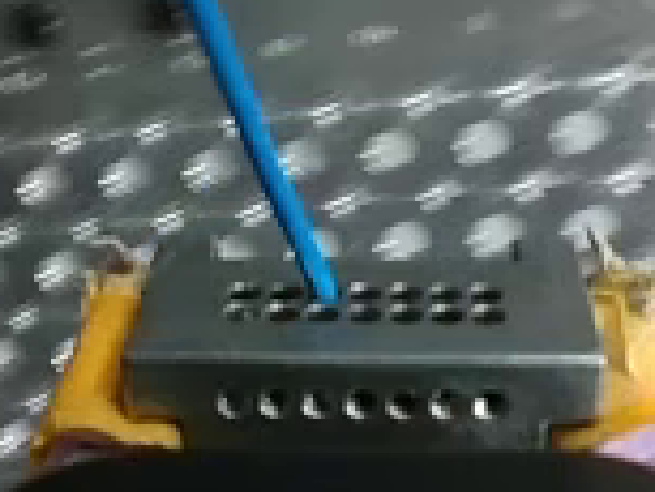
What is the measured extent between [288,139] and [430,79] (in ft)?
0.11

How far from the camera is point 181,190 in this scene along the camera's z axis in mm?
287

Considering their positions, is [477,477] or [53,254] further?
[53,254]

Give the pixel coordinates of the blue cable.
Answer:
(207, 14)

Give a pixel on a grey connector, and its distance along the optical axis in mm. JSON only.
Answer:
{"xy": [357, 331], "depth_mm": 115}

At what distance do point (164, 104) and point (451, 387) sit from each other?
0.600ft

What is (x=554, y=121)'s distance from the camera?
0.869ft

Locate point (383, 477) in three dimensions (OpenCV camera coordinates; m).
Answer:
(0.004, 0.016, 0.087)

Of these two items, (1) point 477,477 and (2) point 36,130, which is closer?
(1) point 477,477

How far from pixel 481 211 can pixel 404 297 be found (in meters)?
0.15

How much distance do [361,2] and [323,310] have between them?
161 millimetres

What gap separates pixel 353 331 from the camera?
0.379 feet

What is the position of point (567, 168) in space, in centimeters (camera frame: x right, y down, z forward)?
(5.0, -1.6, 26.7)

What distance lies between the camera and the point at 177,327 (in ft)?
0.39

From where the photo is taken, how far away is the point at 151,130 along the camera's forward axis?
286 mm

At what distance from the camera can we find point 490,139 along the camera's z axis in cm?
26.8

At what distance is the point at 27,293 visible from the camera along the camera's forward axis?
30.2 cm

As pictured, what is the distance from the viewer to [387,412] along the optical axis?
0.374 ft
